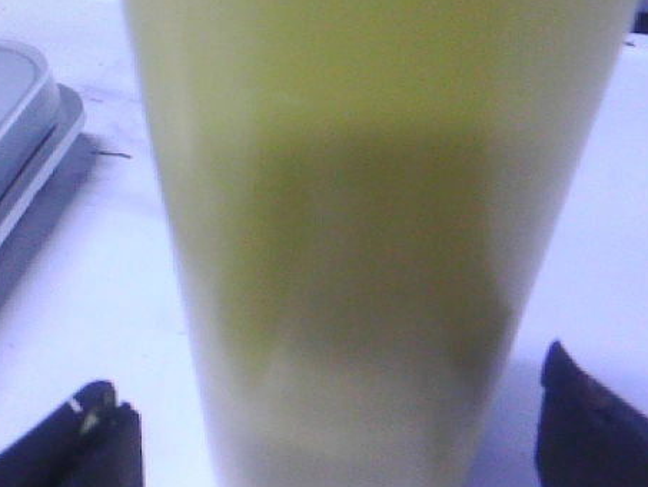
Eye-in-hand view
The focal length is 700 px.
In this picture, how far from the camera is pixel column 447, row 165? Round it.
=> 8 centimeters
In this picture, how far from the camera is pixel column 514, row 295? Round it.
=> 12 centimeters
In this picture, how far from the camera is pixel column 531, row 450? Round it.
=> 18 centimeters
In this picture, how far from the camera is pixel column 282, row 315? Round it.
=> 10 centimeters
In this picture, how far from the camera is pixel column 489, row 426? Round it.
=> 19 centimeters
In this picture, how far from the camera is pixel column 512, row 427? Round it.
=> 19 centimeters
